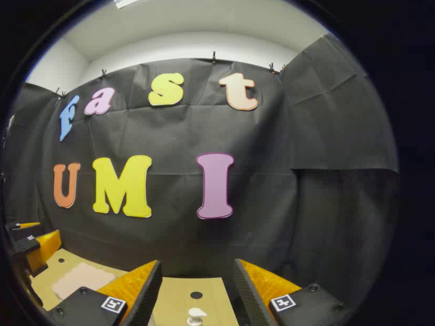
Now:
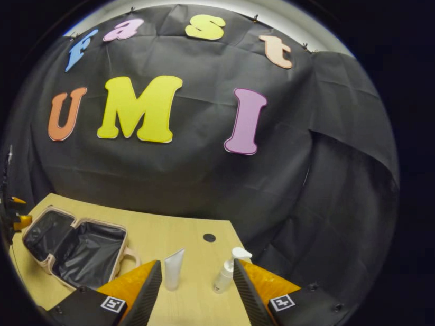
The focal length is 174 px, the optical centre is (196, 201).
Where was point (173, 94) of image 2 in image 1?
[145, 173]
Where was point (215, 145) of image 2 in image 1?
[188, 215]
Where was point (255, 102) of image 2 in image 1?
[220, 164]
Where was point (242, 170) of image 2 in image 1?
[224, 231]
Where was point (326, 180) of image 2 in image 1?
[317, 221]
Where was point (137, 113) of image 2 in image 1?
[120, 192]
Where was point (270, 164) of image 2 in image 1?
[254, 218]
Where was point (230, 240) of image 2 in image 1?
[216, 297]
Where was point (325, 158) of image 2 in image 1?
[313, 192]
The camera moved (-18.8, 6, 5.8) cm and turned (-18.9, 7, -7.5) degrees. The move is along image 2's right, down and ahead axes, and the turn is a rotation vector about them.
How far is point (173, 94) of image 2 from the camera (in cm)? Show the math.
In image 1: (145, 173)
Lens distortion: too large to triangulate
Estimated depth ~ 59.5 cm
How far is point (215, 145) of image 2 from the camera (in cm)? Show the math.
In image 1: (188, 215)
Lens distortion: too large to triangulate
Estimated depth ~ 71.0 cm
